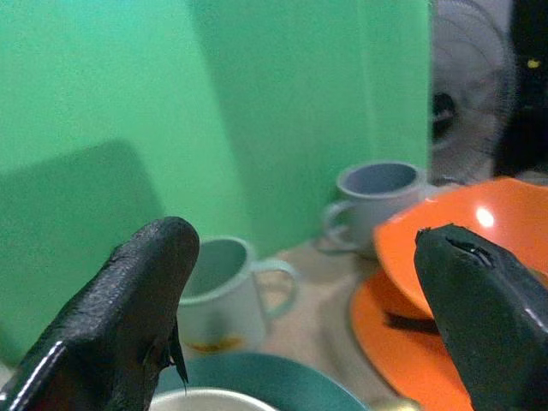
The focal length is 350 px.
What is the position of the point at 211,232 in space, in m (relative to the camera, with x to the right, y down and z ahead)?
(-0.064, 0.025, 0.354)

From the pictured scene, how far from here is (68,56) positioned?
0.836ft

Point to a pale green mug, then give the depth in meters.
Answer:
(225, 291), 0.238 meters

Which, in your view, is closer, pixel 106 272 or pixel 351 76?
pixel 106 272

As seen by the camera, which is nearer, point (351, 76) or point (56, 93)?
point (56, 93)

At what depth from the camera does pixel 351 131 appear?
0.375 meters

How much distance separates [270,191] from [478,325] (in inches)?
11.72

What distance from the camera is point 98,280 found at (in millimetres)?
66

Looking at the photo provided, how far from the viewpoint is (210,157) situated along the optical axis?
0.328 m

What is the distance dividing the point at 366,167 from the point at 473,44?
1.698 ft

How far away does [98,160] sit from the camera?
0.289 meters

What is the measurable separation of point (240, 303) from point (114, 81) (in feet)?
0.641

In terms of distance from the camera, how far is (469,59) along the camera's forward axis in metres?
0.695

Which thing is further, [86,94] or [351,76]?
[351,76]

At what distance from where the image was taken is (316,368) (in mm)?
258

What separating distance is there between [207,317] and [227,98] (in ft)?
0.617

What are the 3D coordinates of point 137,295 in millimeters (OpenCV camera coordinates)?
(-26, 17, 67)

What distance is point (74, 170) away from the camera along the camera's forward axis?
0.931ft
